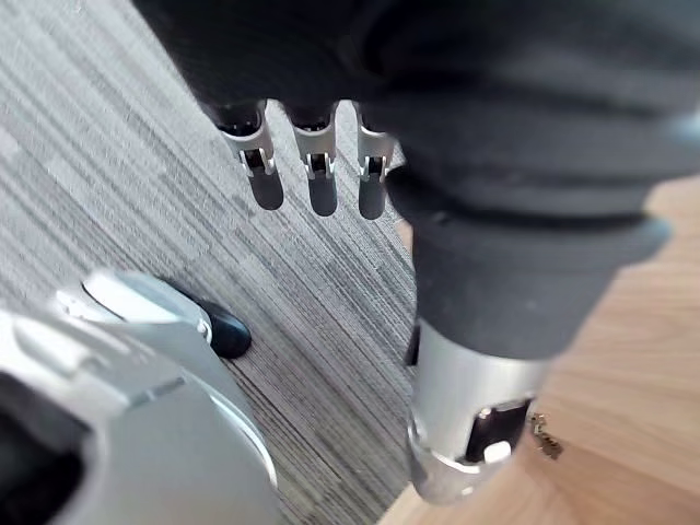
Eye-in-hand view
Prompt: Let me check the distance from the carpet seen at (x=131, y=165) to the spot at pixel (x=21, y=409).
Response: 504 millimetres

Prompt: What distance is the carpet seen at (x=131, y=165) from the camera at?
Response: 535 millimetres

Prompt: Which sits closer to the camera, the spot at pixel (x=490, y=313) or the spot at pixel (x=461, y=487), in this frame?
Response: The spot at pixel (x=490, y=313)

